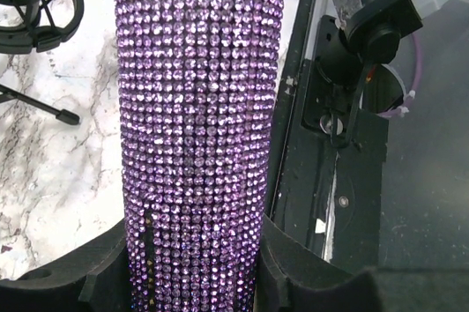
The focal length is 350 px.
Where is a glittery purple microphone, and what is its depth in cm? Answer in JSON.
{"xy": [199, 11], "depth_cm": 6.5}
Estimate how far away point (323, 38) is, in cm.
48.7
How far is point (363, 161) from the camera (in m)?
0.419
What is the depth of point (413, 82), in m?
0.492
